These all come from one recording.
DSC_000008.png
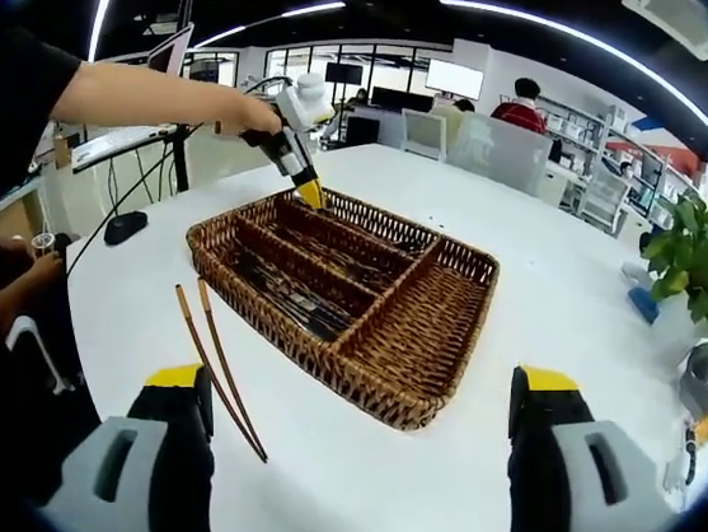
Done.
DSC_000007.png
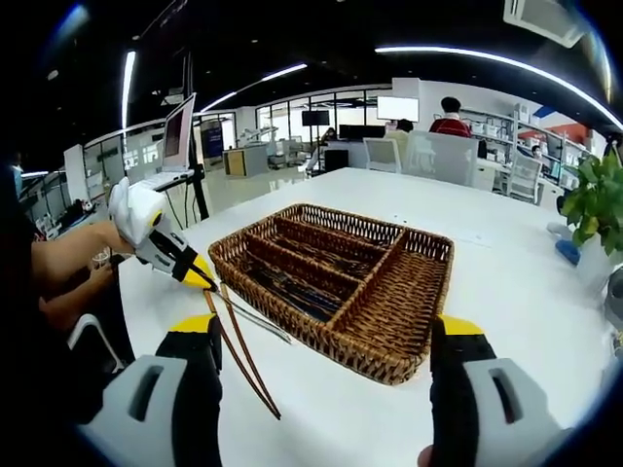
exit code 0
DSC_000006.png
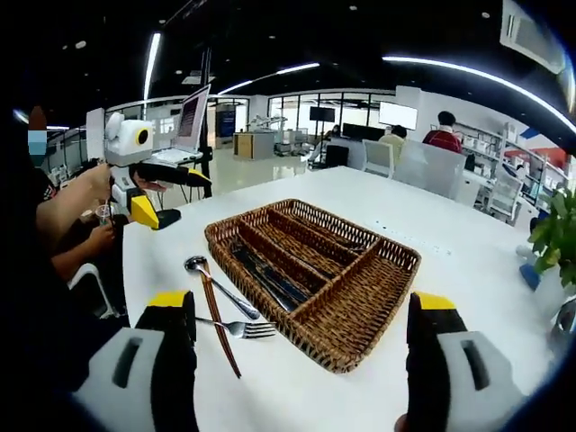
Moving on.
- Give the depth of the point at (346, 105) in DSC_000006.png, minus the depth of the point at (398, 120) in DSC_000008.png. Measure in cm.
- 144.8 cm
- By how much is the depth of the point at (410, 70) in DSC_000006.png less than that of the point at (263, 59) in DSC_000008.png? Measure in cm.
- 157.1 cm
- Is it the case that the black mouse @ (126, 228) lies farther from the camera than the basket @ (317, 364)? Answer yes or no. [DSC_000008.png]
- Yes
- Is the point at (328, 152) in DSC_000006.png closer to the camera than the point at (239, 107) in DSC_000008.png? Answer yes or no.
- No
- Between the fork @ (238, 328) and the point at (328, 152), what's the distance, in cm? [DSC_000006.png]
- 390.1 cm
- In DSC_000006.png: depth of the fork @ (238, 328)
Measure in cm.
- 21.6 cm
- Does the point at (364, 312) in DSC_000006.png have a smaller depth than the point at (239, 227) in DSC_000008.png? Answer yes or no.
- Yes
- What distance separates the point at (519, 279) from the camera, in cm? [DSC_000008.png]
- 39.0 cm
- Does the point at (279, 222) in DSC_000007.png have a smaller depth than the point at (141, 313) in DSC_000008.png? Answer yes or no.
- No
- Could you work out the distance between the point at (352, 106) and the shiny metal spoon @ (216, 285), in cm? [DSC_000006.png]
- 575.8 cm
